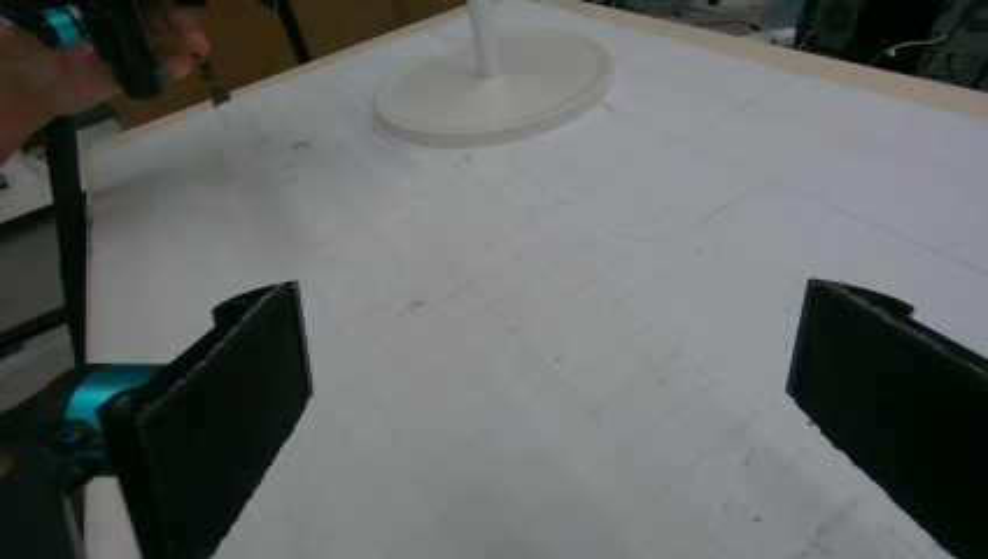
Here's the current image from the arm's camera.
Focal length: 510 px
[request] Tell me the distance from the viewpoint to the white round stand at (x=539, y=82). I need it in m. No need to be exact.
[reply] 0.42 meters
